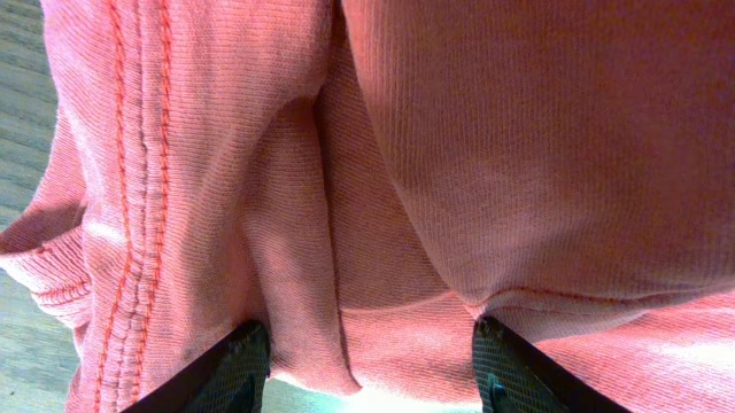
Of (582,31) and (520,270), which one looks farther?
(520,270)

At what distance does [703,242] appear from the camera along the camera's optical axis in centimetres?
7.3

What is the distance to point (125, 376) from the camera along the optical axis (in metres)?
0.09

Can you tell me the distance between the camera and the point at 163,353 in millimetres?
86

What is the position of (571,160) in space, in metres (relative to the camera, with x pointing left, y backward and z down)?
(-0.039, -0.072, -0.009)

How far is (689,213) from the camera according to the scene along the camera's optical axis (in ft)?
0.24

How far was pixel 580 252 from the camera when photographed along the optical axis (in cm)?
8.1

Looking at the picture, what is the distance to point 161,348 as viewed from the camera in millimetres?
86

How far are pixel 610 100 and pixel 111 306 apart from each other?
111 millimetres

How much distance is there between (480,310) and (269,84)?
0.230 feet

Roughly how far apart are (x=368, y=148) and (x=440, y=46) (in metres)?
0.03

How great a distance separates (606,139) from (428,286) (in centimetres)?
4.9

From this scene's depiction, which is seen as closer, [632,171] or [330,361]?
[632,171]

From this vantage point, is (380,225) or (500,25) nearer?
(500,25)

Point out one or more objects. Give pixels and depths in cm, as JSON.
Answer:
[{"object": "coral T-shirt", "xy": [517, 150], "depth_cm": 7.2}]

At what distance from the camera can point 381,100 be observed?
68 millimetres

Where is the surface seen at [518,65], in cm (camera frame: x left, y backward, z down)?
(-2.6, -6.6, -2.5)

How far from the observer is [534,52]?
66 mm
